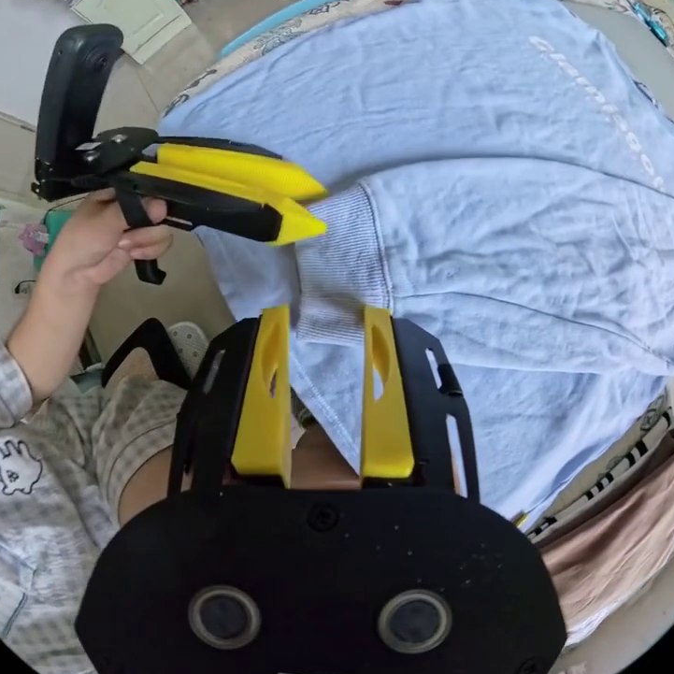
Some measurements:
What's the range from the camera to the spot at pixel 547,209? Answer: 19.7 centimetres
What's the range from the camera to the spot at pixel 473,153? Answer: 20.6 centimetres
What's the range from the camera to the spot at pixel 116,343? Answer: 101.2 centimetres
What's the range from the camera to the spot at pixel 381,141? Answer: 21.4 centimetres
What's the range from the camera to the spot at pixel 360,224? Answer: 20.3 centimetres
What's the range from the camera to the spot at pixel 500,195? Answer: 19.9 centimetres
